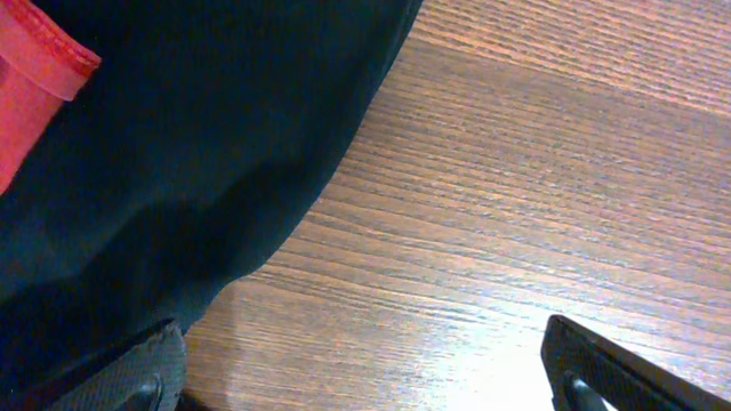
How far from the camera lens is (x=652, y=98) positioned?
0.146m

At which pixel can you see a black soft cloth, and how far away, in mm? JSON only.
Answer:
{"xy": [173, 150], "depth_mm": 125}

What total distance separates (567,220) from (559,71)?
0.194 ft

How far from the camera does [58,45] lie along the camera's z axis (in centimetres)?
10.1

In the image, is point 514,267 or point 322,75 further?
point 514,267

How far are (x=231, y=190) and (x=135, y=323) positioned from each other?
0.054 meters

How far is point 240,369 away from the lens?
146 mm

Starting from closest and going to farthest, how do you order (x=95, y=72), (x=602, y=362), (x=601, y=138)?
(x=602, y=362) < (x=95, y=72) < (x=601, y=138)

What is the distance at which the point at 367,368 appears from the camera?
151 millimetres

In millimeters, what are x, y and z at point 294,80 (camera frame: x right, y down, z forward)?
(-25, -43, 128)

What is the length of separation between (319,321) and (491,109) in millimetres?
106

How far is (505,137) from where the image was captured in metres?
0.144

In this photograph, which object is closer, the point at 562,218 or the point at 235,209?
the point at 235,209

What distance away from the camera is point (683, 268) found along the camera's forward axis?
0.157 meters

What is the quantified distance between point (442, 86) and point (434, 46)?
0.049ft

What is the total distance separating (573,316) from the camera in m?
0.155

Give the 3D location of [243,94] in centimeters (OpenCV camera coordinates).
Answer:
(-4.2, -3.8, 12.6)

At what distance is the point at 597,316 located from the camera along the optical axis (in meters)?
0.156
